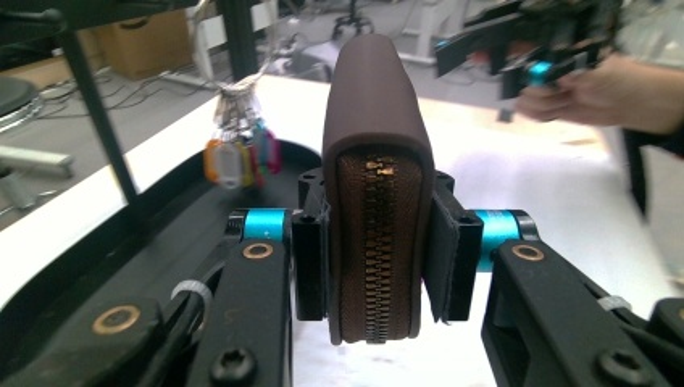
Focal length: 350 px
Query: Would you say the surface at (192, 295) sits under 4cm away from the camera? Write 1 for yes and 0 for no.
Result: 0
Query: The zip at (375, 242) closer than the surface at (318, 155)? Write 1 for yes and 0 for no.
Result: 1
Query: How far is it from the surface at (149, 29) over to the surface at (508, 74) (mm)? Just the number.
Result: 2383
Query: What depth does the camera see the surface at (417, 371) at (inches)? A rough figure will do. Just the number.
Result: 9
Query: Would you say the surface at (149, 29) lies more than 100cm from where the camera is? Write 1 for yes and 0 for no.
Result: 1
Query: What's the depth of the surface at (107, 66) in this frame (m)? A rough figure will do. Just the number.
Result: 2.29
